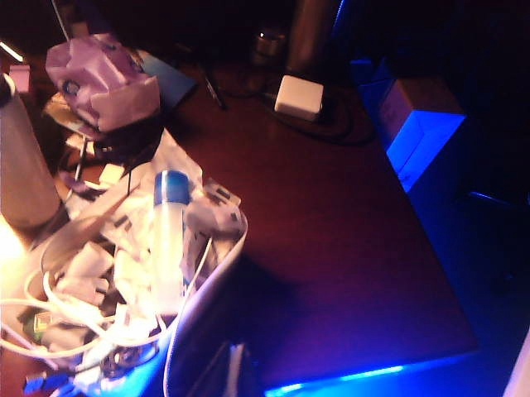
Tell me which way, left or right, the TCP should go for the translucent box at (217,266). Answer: Left
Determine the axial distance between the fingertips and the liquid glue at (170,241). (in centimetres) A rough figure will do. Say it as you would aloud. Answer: Twenty-six centimetres
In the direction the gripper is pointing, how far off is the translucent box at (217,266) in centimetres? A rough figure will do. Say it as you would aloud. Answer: Twenty-five centimetres
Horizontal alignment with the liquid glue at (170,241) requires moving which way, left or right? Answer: Left
